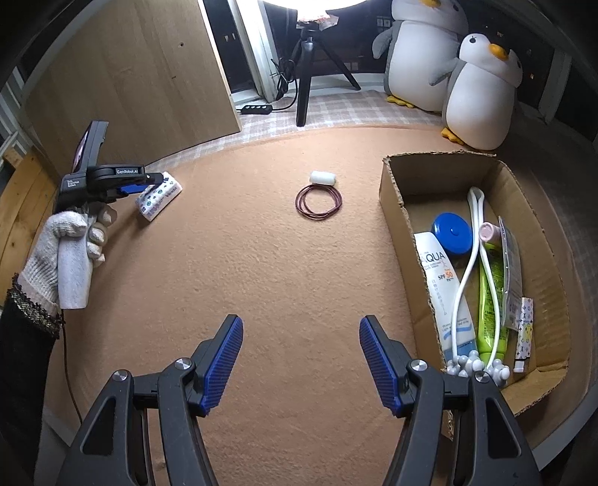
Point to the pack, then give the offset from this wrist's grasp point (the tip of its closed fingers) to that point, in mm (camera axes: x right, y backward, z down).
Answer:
(159, 197), offset (-218, -168, -130)

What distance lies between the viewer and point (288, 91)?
1.273ft

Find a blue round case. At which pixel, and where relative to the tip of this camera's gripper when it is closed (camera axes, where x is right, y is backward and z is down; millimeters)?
[450, 234], offset (155, -71, -62)

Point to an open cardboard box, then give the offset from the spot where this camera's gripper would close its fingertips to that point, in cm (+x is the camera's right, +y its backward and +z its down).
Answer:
(395, 209), offset (8.6, -6.4, -8.1)

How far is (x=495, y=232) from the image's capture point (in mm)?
164

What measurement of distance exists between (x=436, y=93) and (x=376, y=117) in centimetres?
13.1

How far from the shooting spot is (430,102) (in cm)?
30.1

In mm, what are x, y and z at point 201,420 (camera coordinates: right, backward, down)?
(-104, -183, 171)

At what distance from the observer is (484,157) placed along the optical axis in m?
0.188

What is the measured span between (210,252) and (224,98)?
276 mm

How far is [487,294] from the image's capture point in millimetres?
165

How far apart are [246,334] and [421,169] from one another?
0.255 meters

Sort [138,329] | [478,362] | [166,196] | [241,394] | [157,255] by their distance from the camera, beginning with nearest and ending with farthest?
1. [478,362]
2. [241,394]
3. [138,329]
4. [157,255]
5. [166,196]

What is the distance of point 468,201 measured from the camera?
229 mm

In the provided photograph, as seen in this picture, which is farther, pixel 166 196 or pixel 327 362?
pixel 166 196

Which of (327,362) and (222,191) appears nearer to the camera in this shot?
(327,362)

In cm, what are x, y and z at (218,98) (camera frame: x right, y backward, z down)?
(-14.3, -31.1, -28.0)

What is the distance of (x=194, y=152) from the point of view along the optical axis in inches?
14.74

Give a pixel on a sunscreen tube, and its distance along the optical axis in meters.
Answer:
[447, 295], 0.165 meters

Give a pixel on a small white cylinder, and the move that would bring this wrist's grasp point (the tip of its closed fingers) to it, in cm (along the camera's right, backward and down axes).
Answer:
(323,177), offset (2.8, -14.0, -13.6)

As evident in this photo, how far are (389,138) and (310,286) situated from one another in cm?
26.2

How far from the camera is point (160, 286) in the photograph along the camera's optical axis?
0.848ft

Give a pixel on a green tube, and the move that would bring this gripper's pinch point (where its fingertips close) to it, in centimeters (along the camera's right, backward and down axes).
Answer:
(487, 306), offset (17.6, -3.1, 0.9)
